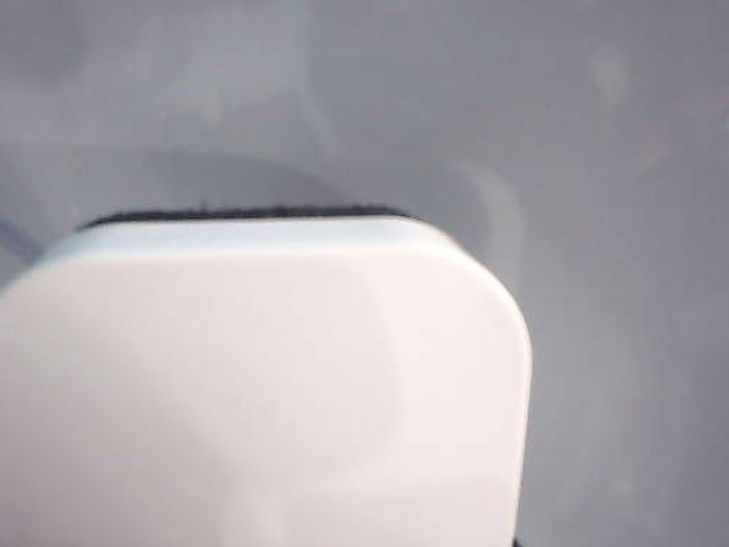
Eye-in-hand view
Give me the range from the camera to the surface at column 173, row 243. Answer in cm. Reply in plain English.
The camera is separated from the surface at column 173, row 243 by 6.8 cm.
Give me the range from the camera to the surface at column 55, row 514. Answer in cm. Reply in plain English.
The camera is separated from the surface at column 55, row 514 by 7.0 cm.
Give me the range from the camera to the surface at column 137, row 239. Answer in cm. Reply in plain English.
The camera is separated from the surface at column 137, row 239 by 6.9 cm.
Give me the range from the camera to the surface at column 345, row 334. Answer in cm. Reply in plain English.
The camera is separated from the surface at column 345, row 334 by 7.1 cm.
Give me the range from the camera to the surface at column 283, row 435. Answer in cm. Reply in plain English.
The camera is separated from the surface at column 283, row 435 by 7.2 cm.
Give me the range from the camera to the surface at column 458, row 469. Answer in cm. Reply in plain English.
The camera is separated from the surface at column 458, row 469 by 7.5 cm.
